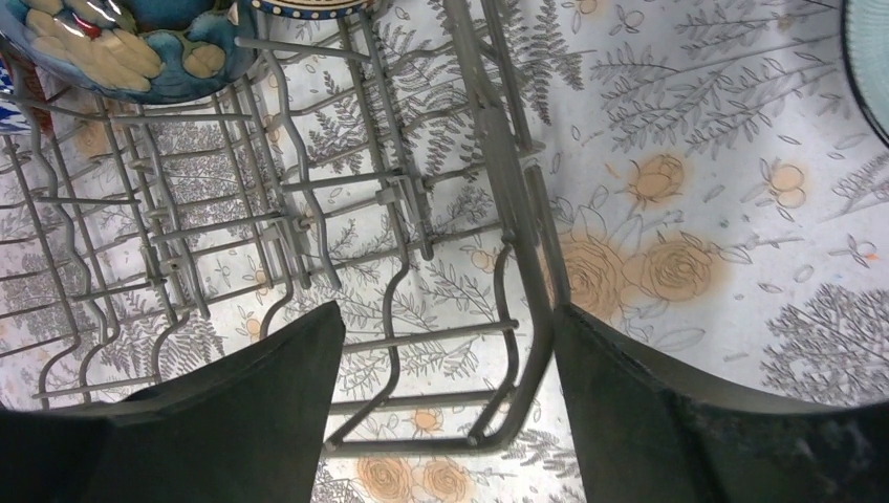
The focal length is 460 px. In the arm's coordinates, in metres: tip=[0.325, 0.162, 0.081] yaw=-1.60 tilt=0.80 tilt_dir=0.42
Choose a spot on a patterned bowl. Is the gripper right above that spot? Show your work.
Patterned bowl: pixel (146, 51)
Spot straight below the gripper: (515, 268)
Gap right in the picture: about -0.134 m
Gap up in the picture: about 0.096 m
Picture right, in the arm's axes = (cos(yaw), sin(yaw)) = (cos(-1.60), sin(-1.60)) = (-0.029, -1.000)
Picture up, in the arm's axes = (-sin(yaw), cos(yaw)) = (1.000, -0.029)
Move = gap right * picture right + gap up * picture up = -0.134 * (-0.029, -1.000) + 0.096 * (1.000, -0.029) = (0.100, 0.131) m
Goal = tip + move = (0.325, 0.162) + (0.100, 0.131) = (0.425, 0.293) m
Length of the move = sqrt(0.100^2 + 0.131^2) = 0.165 m
Lined up (within 0.02 m)? 0.165 >= 0.02, so no
